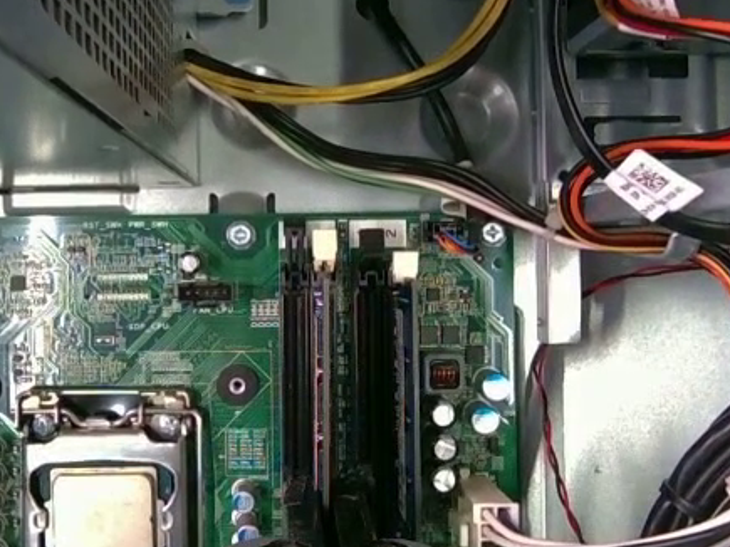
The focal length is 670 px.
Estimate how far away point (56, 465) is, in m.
0.188
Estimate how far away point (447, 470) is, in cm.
18.0
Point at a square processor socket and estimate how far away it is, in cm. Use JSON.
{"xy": [101, 505], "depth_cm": 18.6}
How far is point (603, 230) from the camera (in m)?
0.176
